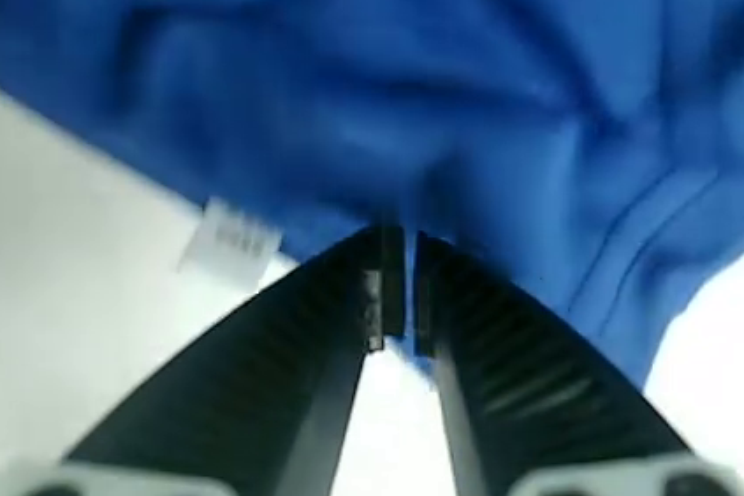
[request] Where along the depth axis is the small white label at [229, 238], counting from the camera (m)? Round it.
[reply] 0.15 meters.
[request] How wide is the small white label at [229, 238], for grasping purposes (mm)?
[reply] 16 millimeters.
